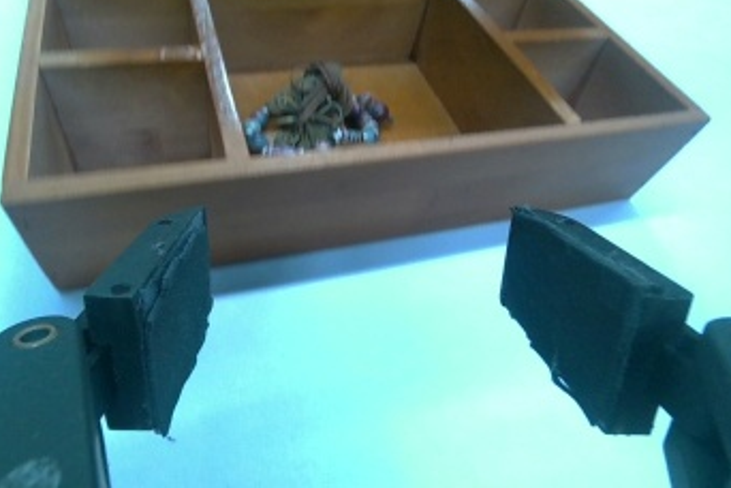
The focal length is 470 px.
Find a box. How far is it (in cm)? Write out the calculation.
Pixel: (541, 118)
Edge pixels: (11, 130), (697, 130)
Size in pixels = 697 - 11 = 686 px
True size: about 25.5 cm
Distance from the camera = focal length * true size / size in pixels = 470 * 25.5 / 686 = 17.5 cm
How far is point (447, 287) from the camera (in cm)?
18.3
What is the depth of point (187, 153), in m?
0.202
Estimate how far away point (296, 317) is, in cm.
16.8
